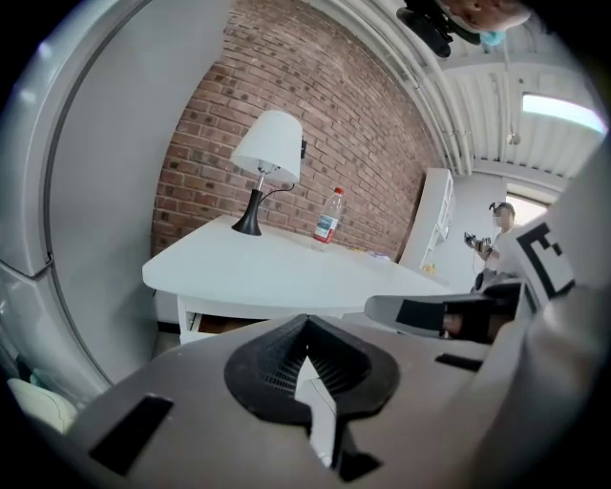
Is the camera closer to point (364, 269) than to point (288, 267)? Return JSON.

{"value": false}

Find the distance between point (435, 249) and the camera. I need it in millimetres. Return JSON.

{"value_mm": 1848}

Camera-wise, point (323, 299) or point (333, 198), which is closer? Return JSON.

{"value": "point (323, 299)"}

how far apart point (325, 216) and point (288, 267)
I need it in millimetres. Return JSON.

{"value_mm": 258}

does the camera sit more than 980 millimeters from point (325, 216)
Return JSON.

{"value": false}

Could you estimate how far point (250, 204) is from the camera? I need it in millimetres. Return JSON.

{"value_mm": 419}

